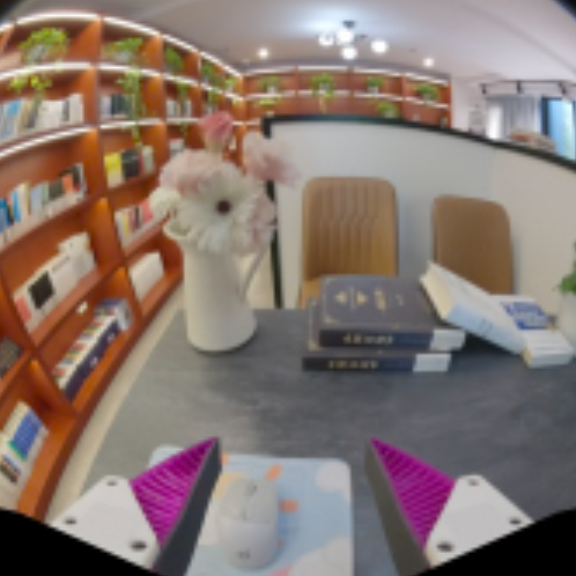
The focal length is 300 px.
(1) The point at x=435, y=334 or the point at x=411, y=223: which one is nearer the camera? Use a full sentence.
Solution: Looking at the point at x=435, y=334 and the point at x=411, y=223, the camera sits closer to the point at x=435, y=334.
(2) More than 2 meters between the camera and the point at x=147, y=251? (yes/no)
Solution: Yes.
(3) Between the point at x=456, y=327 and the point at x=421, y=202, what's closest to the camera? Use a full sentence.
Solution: Between the point at x=456, y=327 and the point at x=421, y=202, the one more in the foreground is the point at x=456, y=327.
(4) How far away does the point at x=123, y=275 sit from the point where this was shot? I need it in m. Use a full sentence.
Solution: In camera coordinates, the point at x=123, y=275 has a depth of 1.65 meters.
